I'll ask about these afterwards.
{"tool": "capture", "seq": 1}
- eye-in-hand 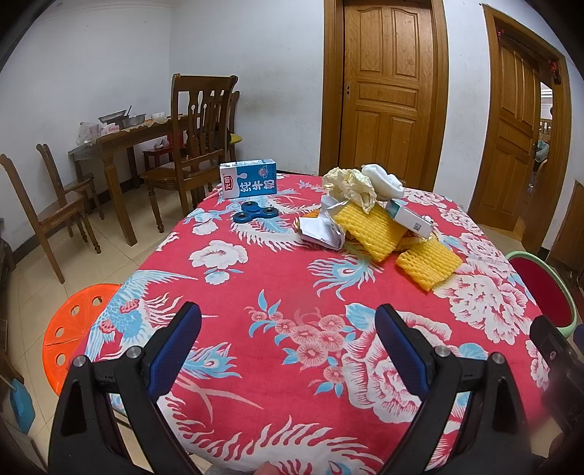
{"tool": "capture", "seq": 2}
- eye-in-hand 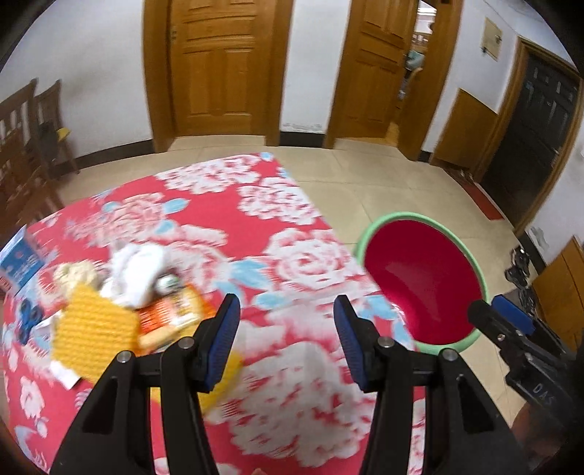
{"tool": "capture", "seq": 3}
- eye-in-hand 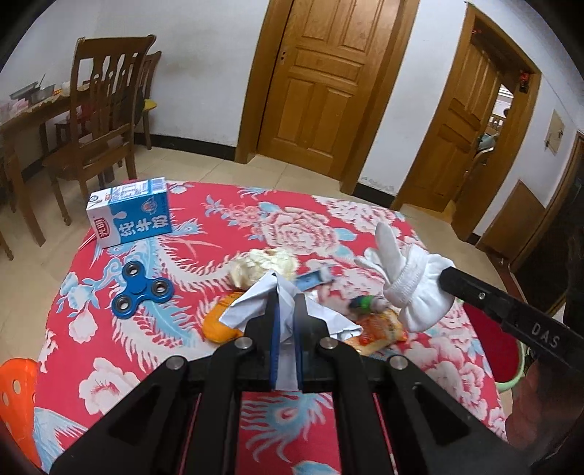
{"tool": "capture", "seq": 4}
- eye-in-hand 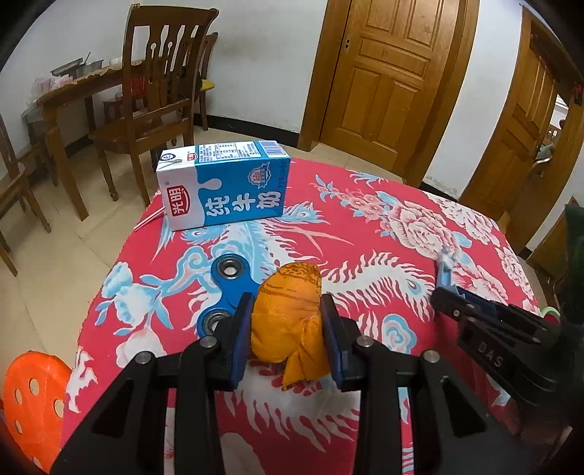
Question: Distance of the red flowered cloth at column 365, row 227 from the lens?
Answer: approximately 0.226 meters

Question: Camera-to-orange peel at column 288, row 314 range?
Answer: approximately 0.103 meters

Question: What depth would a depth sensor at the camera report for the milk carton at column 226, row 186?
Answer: approximately 0.172 meters

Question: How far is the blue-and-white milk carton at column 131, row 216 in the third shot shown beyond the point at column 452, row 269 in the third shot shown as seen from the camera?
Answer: approximately 0.086 meters

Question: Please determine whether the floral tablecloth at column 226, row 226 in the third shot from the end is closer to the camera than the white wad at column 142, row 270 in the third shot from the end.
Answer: no

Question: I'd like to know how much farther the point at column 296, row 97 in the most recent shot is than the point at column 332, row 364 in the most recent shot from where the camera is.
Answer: approximately 1.314 meters

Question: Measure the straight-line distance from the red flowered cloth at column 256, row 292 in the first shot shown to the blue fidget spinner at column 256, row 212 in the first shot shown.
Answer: approximately 0.161 meters

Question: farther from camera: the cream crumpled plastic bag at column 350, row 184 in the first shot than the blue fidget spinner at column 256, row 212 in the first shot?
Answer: no

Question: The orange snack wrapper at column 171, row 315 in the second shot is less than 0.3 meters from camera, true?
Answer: yes

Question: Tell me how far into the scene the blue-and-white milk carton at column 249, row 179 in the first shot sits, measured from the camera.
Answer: approximately 0.412 meters

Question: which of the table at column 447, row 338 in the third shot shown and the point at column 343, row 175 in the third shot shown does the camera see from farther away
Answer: the point at column 343, row 175 in the third shot shown

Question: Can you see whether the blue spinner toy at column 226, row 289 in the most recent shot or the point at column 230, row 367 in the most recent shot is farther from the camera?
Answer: the blue spinner toy at column 226, row 289 in the most recent shot

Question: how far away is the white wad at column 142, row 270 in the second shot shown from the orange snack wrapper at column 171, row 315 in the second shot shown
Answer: approximately 0.046 meters

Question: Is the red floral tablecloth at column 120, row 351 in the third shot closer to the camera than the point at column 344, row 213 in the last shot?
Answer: yes

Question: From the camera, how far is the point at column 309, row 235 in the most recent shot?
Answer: approximately 0.203 meters

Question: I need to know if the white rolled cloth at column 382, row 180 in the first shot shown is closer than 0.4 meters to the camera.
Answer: yes

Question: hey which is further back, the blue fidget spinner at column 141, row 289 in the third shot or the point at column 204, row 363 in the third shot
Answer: the blue fidget spinner at column 141, row 289 in the third shot

